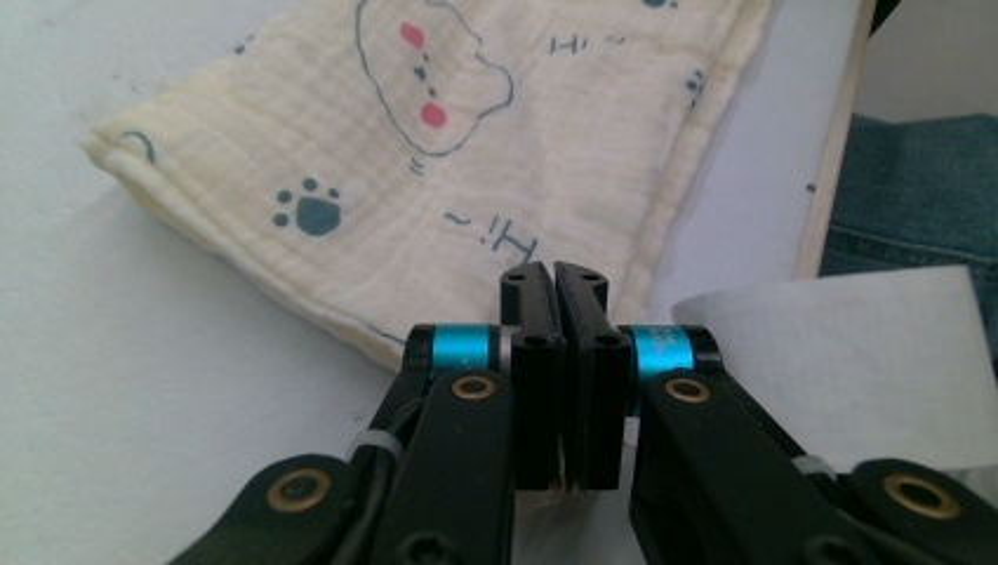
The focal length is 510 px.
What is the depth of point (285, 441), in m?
0.11
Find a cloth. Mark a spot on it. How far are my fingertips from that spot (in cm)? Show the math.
Where the fingertips would meet: pixel (542, 316), depth ≈ 11.4 cm
Cloth: pixel (413, 151), depth ≈ 14.5 cm
Forward = object depth - fingertip depth = 14.5 - 11.4 = 3.1 cm
Right of the fingertips ≈ -3.4 cm
Down from the fingertips ≈ -4.5 cm
Total distance = sqrt(forward^2 + right^2 + down^2) = sqrt(3.1^2 + (-3.4)^2 + (-4.5)^2) = 6.4 cm
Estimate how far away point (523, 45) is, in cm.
18.1
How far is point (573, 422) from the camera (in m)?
0.08
